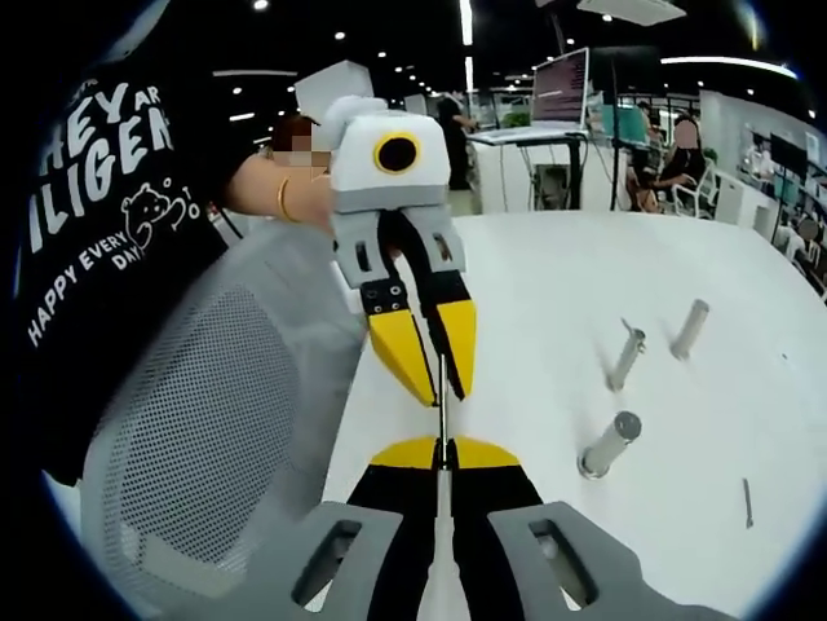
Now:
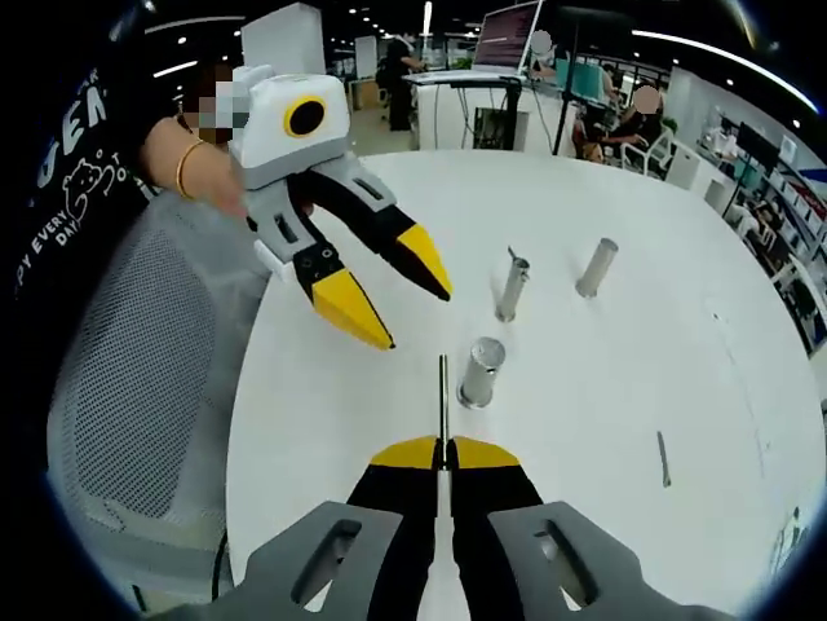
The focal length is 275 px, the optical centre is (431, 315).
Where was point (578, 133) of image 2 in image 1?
[630, 181]
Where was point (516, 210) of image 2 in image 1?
[605, 273]
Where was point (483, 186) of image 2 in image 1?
[570, 250]
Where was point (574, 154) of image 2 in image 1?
[629, 204]
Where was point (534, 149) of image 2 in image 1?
[592, 203]
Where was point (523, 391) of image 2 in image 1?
[634, 458]
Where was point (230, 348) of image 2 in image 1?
[313, 409]
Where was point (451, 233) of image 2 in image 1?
[551, 301]
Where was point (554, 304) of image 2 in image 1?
[654, 369]
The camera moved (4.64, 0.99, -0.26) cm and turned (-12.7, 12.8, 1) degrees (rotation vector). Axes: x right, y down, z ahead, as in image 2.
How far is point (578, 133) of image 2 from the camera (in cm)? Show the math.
Same point in image 1: (630, 181)
Lens distortion: too large to triangulate
Depth ~ 159.1 cm
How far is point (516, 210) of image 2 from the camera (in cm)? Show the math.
Same point in image 1: (605, 273)
Lens distortion: too large to triangulate
Depth ~ 34.9 cm
